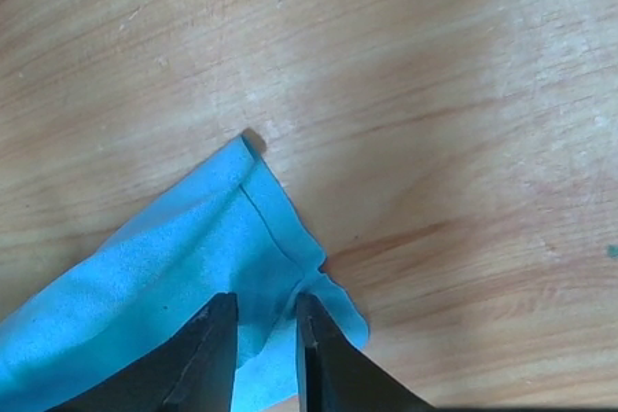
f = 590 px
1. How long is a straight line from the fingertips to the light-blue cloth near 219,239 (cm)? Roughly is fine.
approx 2 centimeters
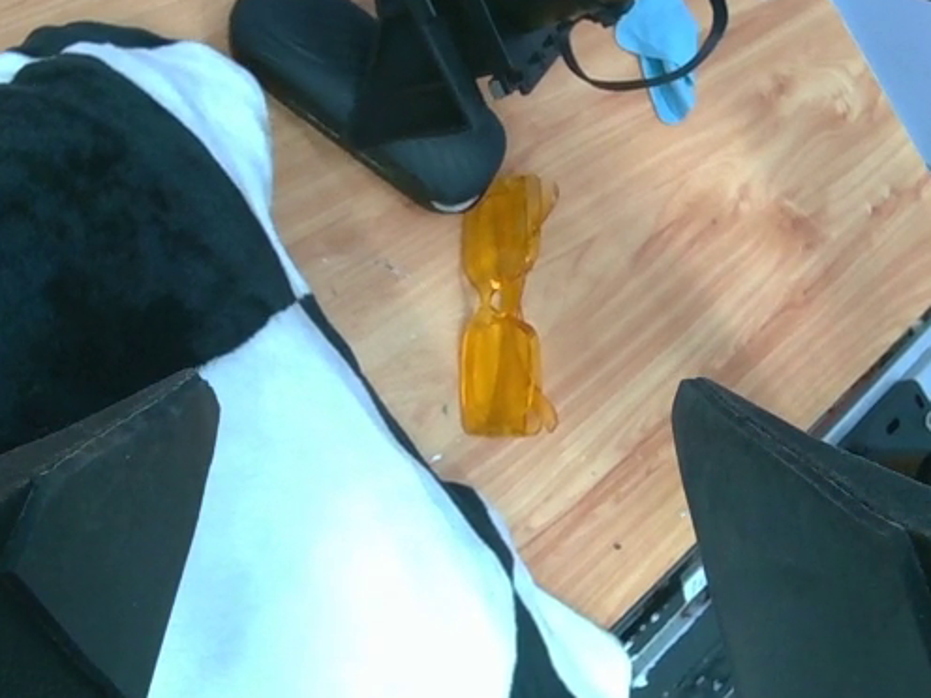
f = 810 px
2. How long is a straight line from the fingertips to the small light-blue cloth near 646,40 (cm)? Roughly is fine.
approx 45 centimeters
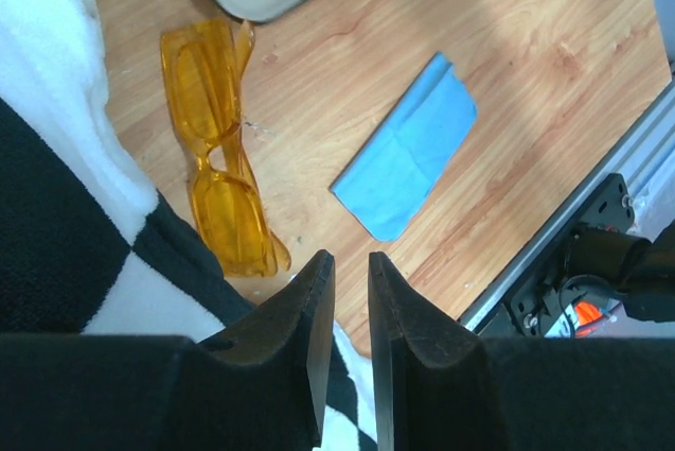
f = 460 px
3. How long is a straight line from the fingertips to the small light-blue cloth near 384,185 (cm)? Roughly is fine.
approx 19 centimeters
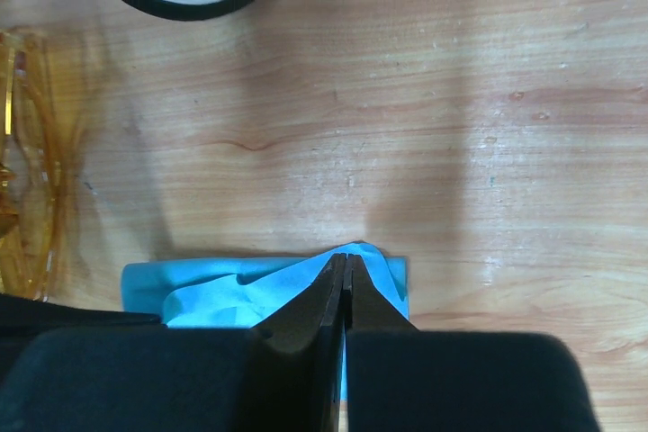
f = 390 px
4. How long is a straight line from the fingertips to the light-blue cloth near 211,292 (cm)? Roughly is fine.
approx 8 centimeters
